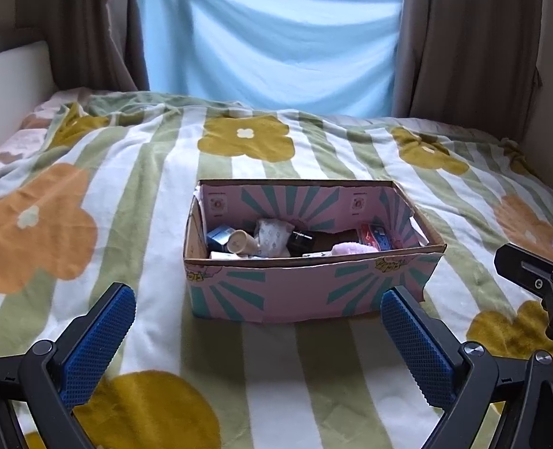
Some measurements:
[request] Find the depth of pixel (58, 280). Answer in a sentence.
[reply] Pixel (58, 280) lies at roughly 331 mm from the camera.
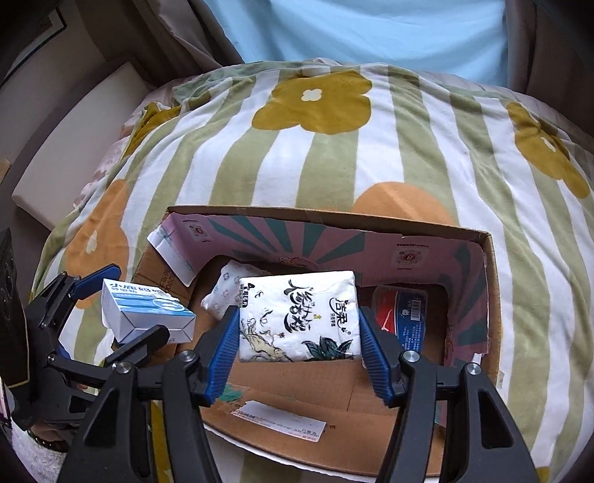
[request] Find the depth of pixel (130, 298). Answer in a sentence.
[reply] Pixel (130, 298) lies at roughly 134 mm from the camera.
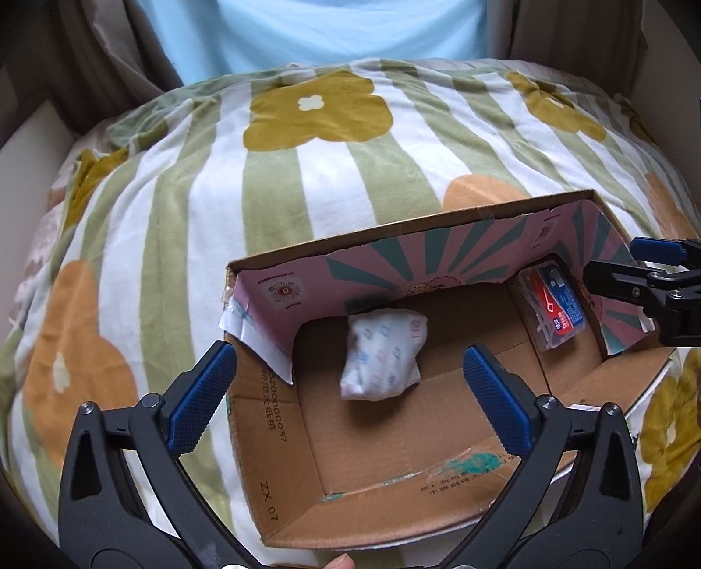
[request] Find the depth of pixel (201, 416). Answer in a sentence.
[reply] Pixel (201, 416) lies at roughly 73 mm from the camera.
